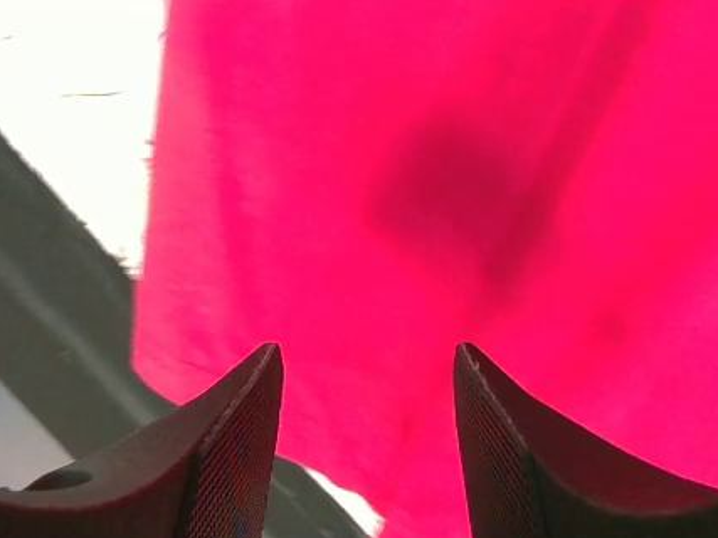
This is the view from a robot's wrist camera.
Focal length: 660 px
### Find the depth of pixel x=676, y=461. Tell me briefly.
Seen from the camera, pixel x=676, y=461 lies at a depth of 179mm.

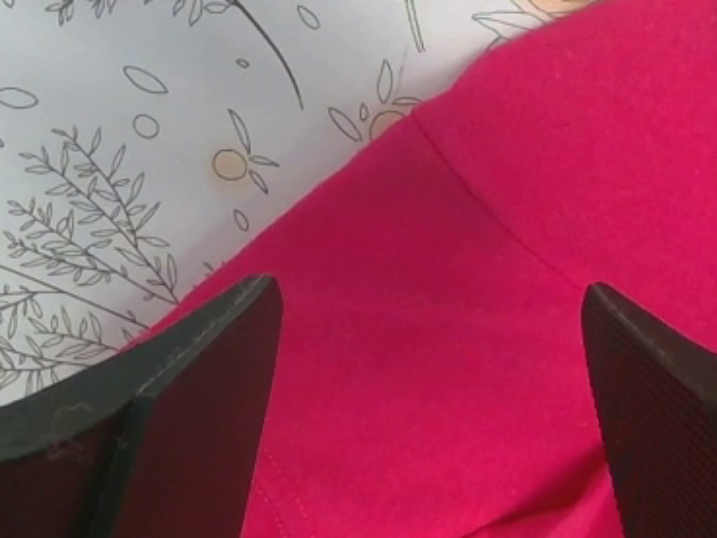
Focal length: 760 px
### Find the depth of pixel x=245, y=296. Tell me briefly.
Seen from the camera, pixel x=245, y=296 lies at a depth of 135mm.

